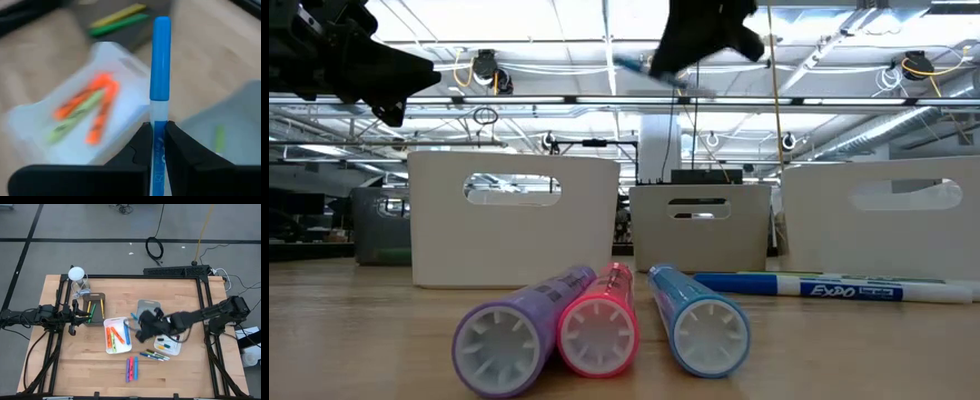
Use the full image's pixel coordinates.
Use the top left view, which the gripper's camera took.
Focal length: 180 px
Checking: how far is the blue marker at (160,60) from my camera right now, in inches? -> 3.4
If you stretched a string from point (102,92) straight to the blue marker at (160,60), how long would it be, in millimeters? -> 242
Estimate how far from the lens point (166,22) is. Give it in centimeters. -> 8.9
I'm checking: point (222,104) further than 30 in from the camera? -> no
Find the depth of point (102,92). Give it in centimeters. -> 32.0
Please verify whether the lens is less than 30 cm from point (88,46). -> no
